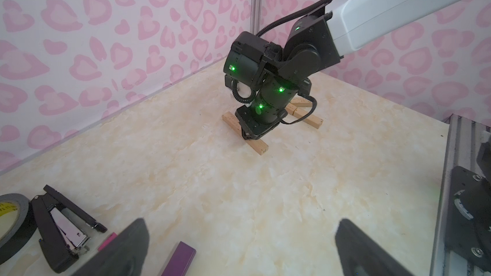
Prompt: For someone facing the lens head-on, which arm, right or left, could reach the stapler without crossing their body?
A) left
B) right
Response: B

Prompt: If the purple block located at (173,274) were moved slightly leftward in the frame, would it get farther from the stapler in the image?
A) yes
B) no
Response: B

